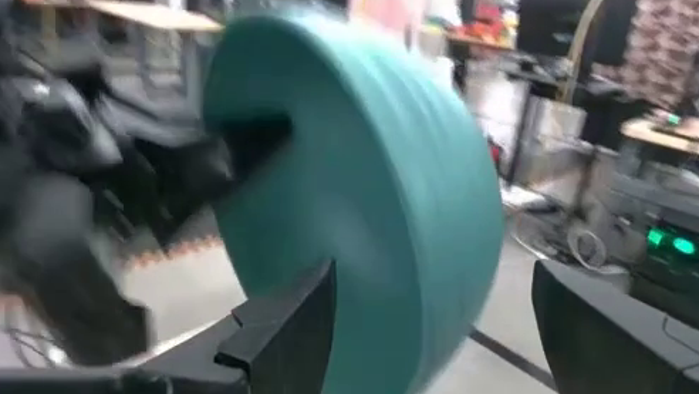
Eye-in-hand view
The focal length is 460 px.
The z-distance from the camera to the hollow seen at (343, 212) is 233 mm.
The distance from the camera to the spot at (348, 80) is 127 mm.
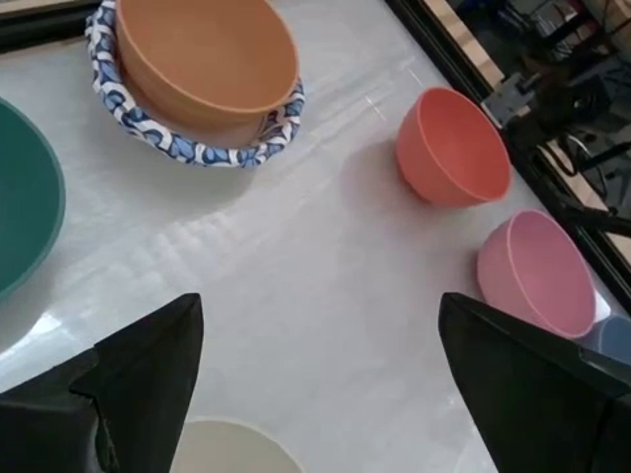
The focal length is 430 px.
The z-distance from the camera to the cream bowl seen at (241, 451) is 266 mm.
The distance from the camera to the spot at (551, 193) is 710 mm.
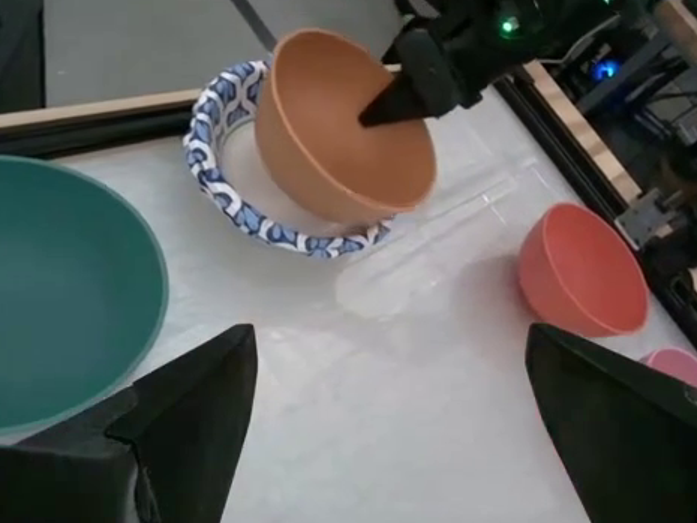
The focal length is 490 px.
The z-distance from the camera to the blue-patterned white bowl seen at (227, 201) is 351 mm.
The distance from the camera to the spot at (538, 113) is 775 mm.
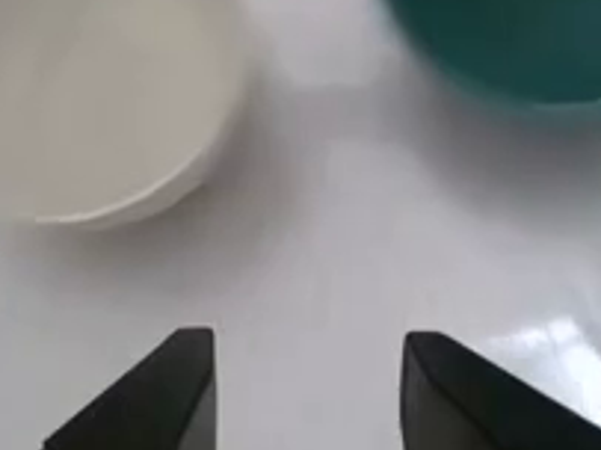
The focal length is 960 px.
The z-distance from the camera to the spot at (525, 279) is 434 mm.
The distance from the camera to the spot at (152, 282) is 460 mm.
